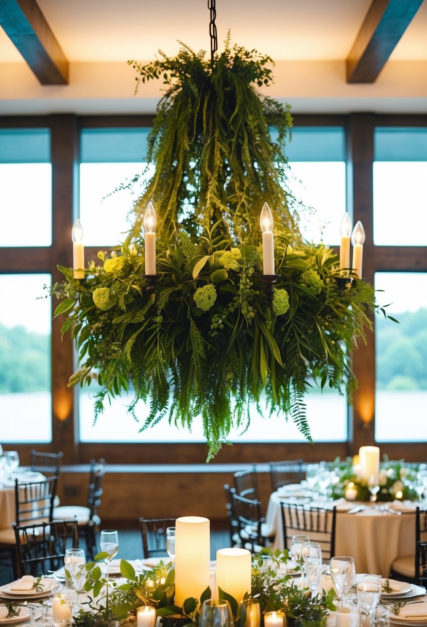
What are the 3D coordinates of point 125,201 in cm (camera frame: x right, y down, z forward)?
(-93, -119, 705)

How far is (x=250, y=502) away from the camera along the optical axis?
436 cm

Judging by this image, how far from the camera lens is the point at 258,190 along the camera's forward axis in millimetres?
2146

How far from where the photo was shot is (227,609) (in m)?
1.70

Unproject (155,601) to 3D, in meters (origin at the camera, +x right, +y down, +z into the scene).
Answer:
(-0.18, 0.90, 2.09)

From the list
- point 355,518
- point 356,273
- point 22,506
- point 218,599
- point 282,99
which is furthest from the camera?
point 282,99

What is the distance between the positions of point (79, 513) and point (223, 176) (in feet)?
14.3

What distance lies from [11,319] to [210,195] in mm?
5847

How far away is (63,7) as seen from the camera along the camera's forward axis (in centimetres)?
541

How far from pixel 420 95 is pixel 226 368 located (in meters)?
5.65

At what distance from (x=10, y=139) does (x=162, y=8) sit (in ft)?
9.11

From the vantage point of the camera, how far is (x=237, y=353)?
1898 mm

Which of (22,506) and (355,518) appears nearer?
(355,518)

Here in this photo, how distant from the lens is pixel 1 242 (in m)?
7.37

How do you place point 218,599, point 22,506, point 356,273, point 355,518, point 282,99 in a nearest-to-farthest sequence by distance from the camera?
point 218,599 → point 356,273 → point 355,518 → point 22,506 → point 282,99

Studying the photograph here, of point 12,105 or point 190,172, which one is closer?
point 190,172

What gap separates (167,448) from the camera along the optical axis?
7395 mm

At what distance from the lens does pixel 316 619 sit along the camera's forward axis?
6.58ft

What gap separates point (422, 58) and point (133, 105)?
294 centimetres

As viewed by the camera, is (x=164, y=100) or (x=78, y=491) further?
(x=78, y=491)

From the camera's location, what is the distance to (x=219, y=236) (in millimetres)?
2072

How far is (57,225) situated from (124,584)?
549cm

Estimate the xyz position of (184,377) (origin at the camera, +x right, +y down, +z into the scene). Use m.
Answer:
(-0.08, 0.18, 1.92)
